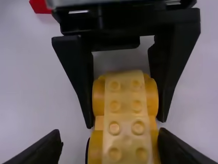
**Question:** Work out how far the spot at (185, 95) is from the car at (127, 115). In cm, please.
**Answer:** I'd say 8.1 cm.

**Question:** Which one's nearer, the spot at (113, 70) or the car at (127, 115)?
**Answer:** The car at (127, 115) is in front.

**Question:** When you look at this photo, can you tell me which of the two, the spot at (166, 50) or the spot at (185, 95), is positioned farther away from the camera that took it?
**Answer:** Farther: the spot at (185, 95)

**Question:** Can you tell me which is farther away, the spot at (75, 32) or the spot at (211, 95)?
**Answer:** the spot at (211, 95)

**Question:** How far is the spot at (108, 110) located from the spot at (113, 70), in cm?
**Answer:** Looks like 7.2 cm.

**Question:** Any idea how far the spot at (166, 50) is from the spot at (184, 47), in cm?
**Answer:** Around 1.2 cm.

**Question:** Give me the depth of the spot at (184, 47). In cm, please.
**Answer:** The spot at (184, 47) sits about 9.2 cm away.

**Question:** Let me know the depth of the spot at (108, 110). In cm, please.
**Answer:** It's about 10.2 cm away.

